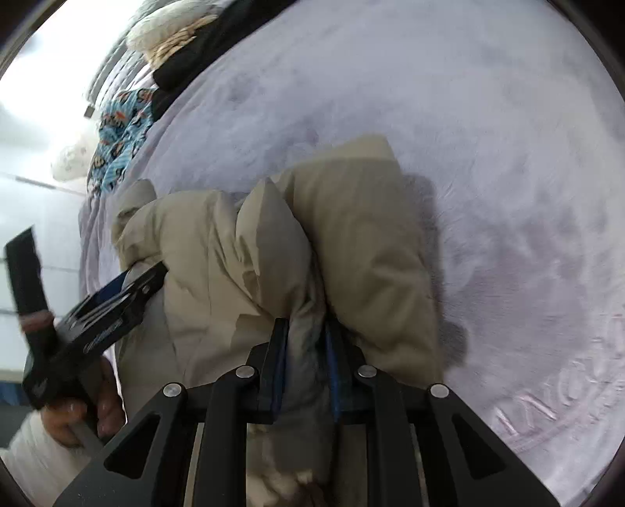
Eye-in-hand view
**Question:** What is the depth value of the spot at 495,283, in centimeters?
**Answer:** roughly 10.5 cm

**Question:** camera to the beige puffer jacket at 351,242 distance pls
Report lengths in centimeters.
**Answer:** roughly 11.0 cm

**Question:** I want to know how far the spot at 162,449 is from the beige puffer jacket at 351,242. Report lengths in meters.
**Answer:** roughly 0.107 m

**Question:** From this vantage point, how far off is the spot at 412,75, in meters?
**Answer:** roughly 0.141 m

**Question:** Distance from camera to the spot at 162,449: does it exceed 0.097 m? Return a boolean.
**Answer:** false

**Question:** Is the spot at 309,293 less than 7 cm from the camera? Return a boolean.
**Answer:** false

